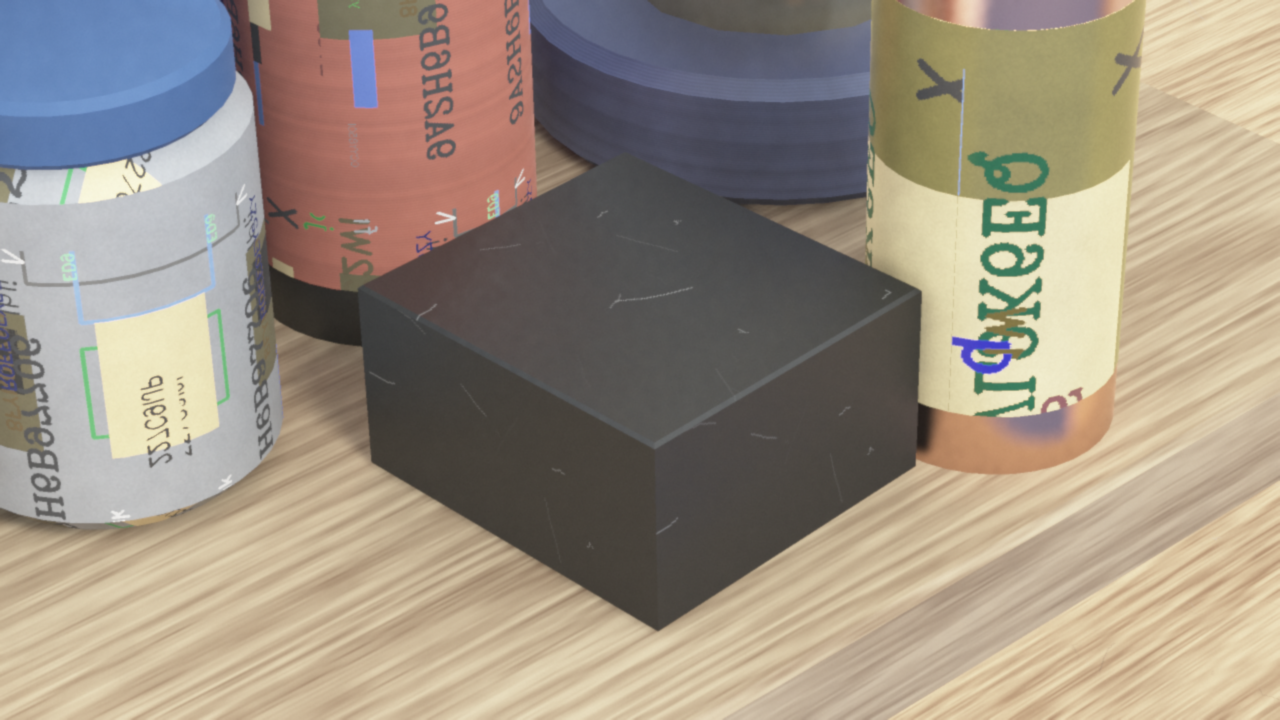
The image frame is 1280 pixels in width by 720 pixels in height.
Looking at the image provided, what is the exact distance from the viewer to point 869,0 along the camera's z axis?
0.772 m

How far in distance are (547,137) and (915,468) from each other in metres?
0.173

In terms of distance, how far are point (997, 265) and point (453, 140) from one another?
130 mm

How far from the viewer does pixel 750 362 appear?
62.4 cm

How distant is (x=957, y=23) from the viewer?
24.18 inches

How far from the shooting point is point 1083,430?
2.203 ft

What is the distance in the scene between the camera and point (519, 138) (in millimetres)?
711

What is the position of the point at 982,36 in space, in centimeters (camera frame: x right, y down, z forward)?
(6.8, -6.4, 61.3)

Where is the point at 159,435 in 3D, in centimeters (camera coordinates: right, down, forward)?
(-9.9, 1.6, 64.2)

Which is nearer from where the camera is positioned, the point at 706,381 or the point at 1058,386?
the point at 706,381

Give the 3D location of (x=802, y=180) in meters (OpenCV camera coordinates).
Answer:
(0.040, -0.044, 0.760)

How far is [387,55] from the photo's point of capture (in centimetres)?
67.6

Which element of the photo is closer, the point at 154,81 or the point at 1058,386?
the point at 154,81

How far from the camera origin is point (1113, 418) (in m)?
0.687

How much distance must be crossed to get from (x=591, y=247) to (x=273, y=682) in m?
0.118

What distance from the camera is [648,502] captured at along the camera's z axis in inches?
23.95

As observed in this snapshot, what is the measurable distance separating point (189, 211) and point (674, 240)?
0.107 metres

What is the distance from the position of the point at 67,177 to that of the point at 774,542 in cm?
16.2

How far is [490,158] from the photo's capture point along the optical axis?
702 millimetres

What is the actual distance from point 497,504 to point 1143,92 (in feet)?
0.832

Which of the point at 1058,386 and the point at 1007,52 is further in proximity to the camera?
the point at 1058,386
